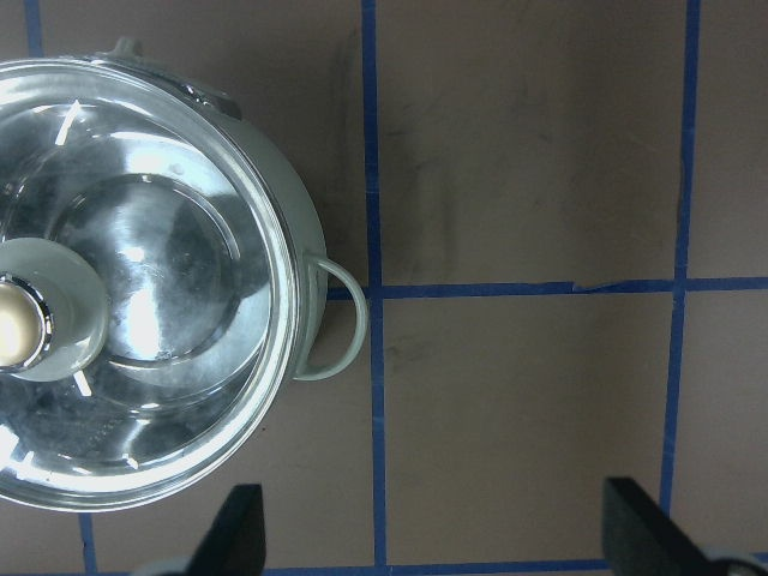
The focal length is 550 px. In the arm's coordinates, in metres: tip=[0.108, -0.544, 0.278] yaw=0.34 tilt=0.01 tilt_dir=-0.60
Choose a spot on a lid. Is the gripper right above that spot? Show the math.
Lid: at (118, 171)
Spot straight below the gripper: (401, 327)
Offset right in the picture ≈ -0.177 m
Offset up in the picture ≈ 0.115 m
Picture right, in the arm's axes = (cos(yaw), sin(yaw)) = (cos(0.34), sin(0.34)) = (0.943, 0.333)
Picture up, in the arm's axes = (-sin(yaw), cos(yaw)) = (-0.333, 0.943)
Move = offset right × picture right + offset up × picture up = -0.177 × (0.943, 0.333) + 0.115 × (-0.333, 0.943) = (-0.205, 0.050) m
Goal = tip + move = (0.108, -0.544) + (-0.205, 0.050) = (-0.097, -0.494) m
Distance to move = √((-0.205)² + 0.050²) = 0.211 m
Lined up (within 0.02 m)? 0.211 ≥ 0.02, so no
